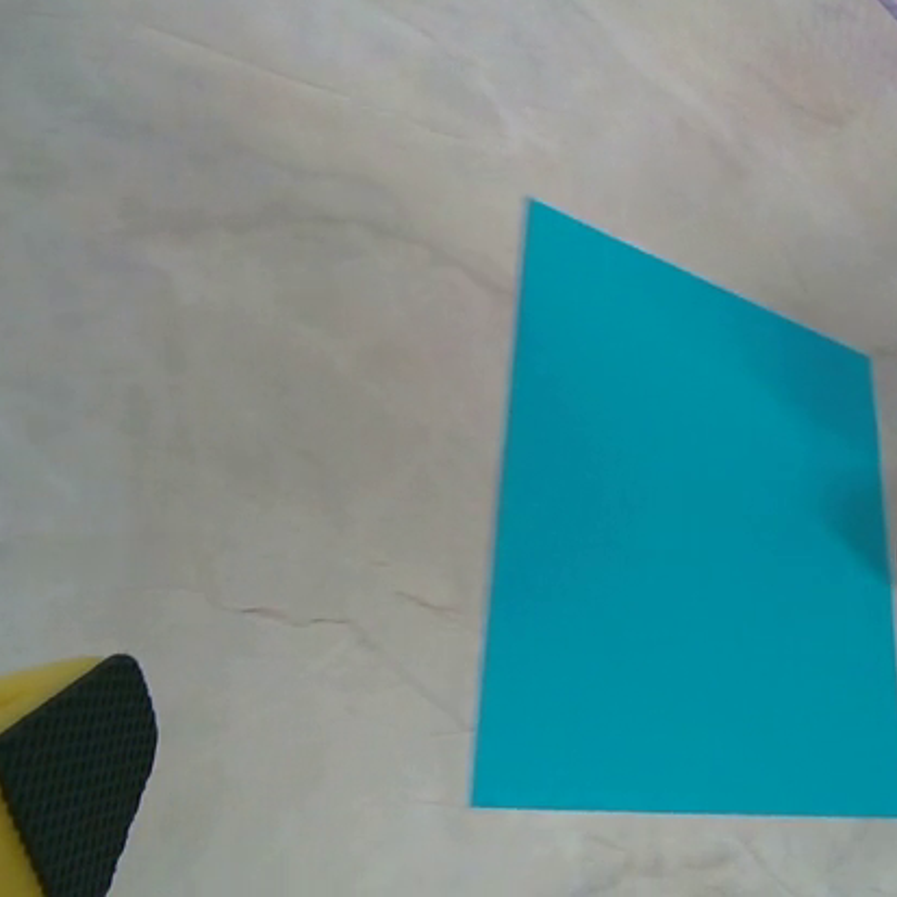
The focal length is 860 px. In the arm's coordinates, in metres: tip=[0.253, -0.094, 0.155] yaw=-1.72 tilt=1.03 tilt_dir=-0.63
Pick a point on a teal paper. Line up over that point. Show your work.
Teal paper: at (687, 659)
Spot straight below the gripper: (193, 726)
Offset right in the picture ≈ 0.156 m
Offset up in the picture ≈ 0.021 m
Picture right, in the arm's axes = (cos(yaw), sin(yaw)) = (cos(-1.72), sin(-1.72)) = (-0.149, -0.989)
Picture up, in the arm's axes = (-sin(yaw), cos(yaw)) = (0.989, -0.149)
Move = offset right · picture right + offset up · picture up = 0.156 · (-0.149, -0.989) + 0.021 · (0.989, -0.149) = (-0.002, -0.157) m
Goal = tip + move = (0.253, -0.094) + (-0.002, -0.157) = (0.251, -0.251) m
Distance to move = √((-0.002)² + (-0.157)²) = 0.157 m
Lined up already (within 0.02 m)? 0.157 ≥ 0.02, so no
